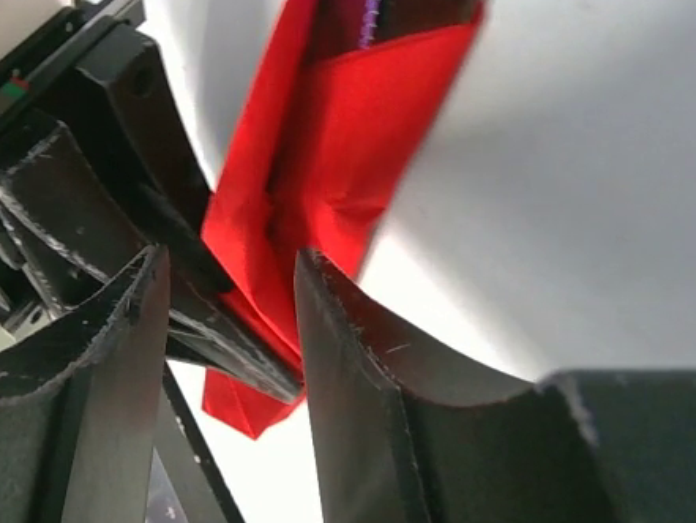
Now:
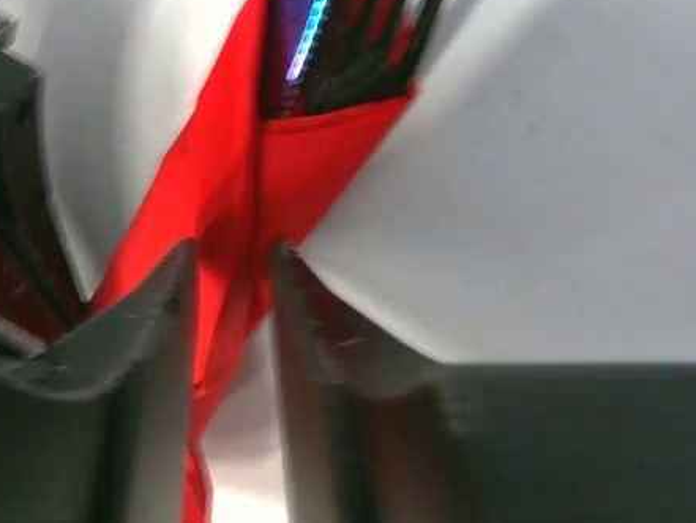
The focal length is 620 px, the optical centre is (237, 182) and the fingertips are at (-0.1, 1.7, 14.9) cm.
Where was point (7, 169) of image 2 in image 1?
[132, 142]
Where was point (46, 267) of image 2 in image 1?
[194, 231]
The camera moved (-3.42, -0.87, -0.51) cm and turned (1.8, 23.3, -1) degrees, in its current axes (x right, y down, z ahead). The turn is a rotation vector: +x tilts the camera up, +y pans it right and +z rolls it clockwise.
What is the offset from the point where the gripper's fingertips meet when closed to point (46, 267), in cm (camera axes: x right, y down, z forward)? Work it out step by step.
In image 1: (194, 231)
Lens distortion: small
Corrected for the turn = (194, 231) rotated by (-1.8, -23.3, 1) degrees = (-84, 255)
Parallax in x = -84 - 46 = -130 px
Pixels from centre = -84 - 237 = -321 px
Depth = (focal length * move right - pixels from centre * move ahead) / parallax = (620 * (-3.42) - (-321) * (-0.51)) / (-130) = (-2120.4 - 163.71) / (-130) = -2284.11 / (-130) = 17.6 cm
Right of the camera = (x - centre x) * depth / focal length = (46 - 237) * 17.6 / 620 = -5.4 cm
Down from the camera = (y - centre y) * depth / focal length = (267 - 182) * 17.6 / 620 = 2.4 cm
From the fingertips = (right, down, depth) - fingertips = (-5.4, 2.4, 17.6) - (-0.1, 1.7, 14.9) = (-5.3, 0.7, 2.7) cm
Between the fingers? no
